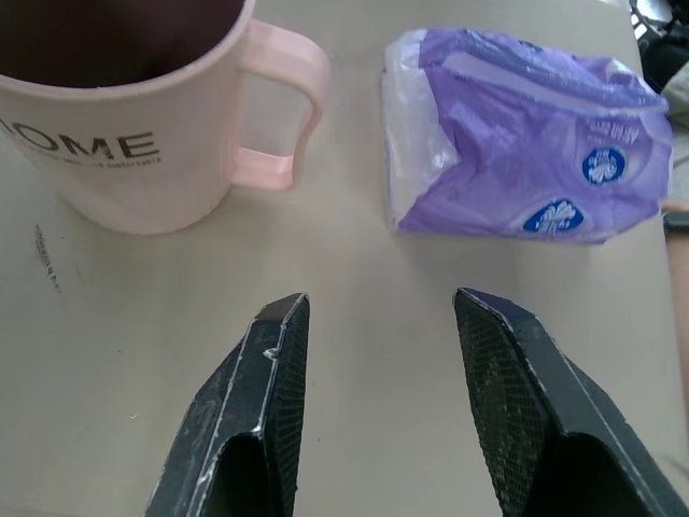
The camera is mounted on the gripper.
[INFO] width of the purple packet in scene: 0.088 meters.
[INFO] length estimate for the purple packet: 0.129 meters.
